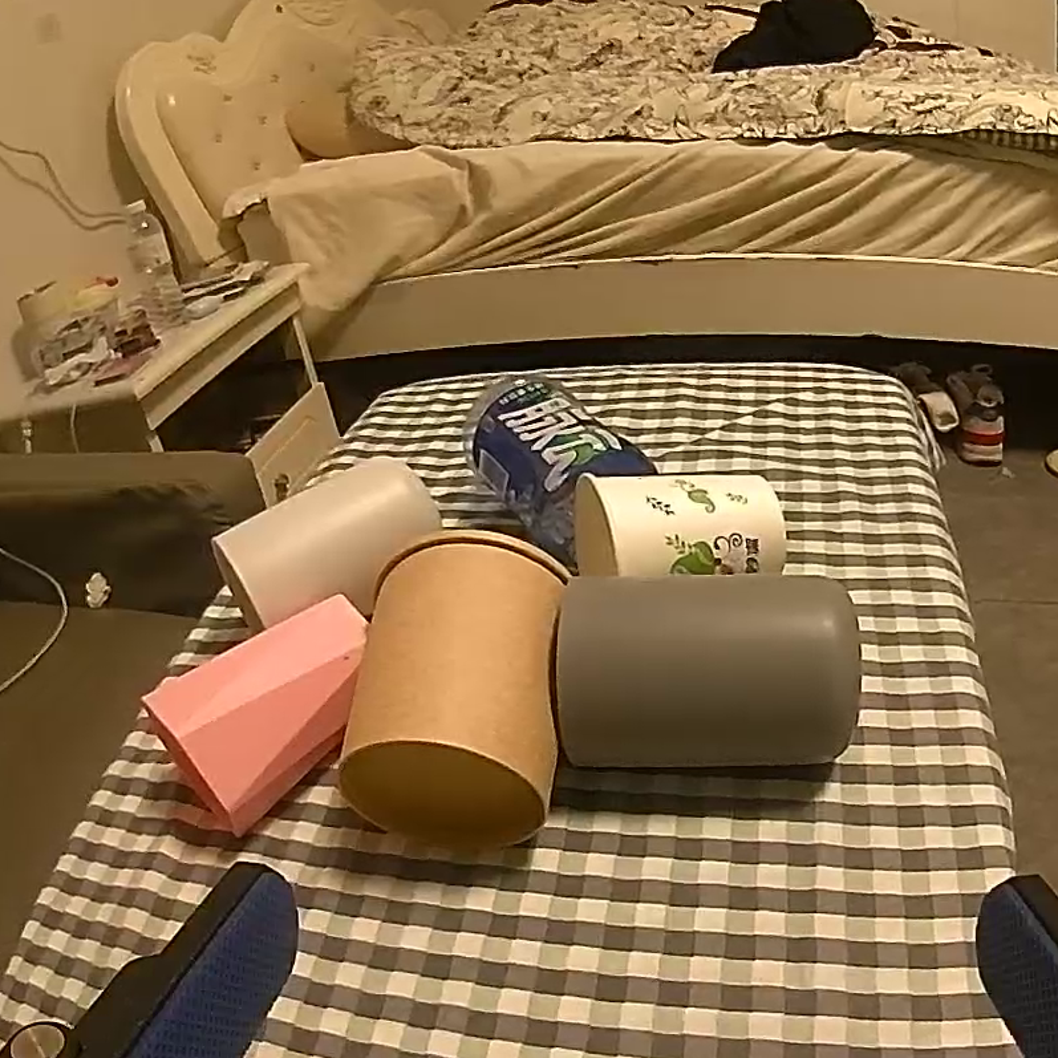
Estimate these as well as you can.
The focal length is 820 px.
Switching this landscape shot to portrait by rotating it 90 degrees to the right, is the dark grey cup at 667,671 above or below the plain white paper cup at 327,539?
Answer:
Below
If a tool sweeps the dark grey cup at 667,671 rightward in the camera image, does the dark grey cup at 667,671 get closer to the plain white paper cup at 327,539?
Answer:
No
